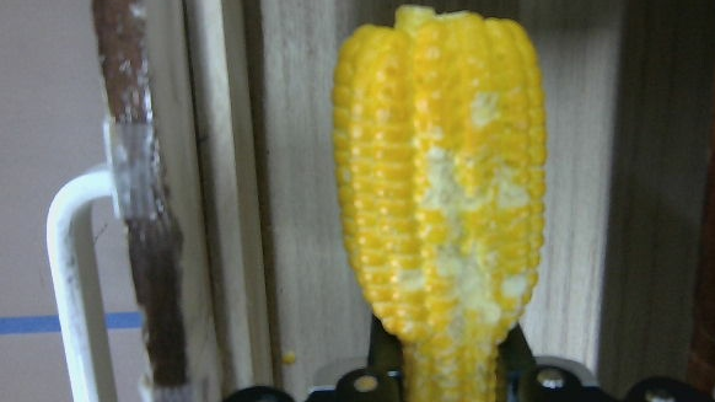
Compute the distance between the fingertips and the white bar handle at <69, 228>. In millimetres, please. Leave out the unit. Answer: 107
